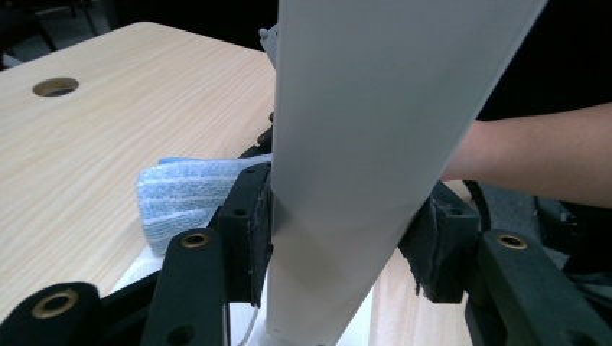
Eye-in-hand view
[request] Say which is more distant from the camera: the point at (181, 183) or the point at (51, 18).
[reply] point at (51, 18)
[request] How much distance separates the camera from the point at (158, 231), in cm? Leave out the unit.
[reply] 21.6
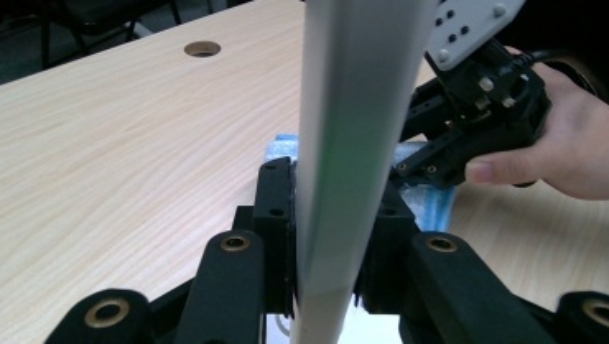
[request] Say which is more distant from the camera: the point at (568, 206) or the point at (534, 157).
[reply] point at (568, 206)
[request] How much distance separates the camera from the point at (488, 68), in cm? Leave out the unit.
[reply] 19.5
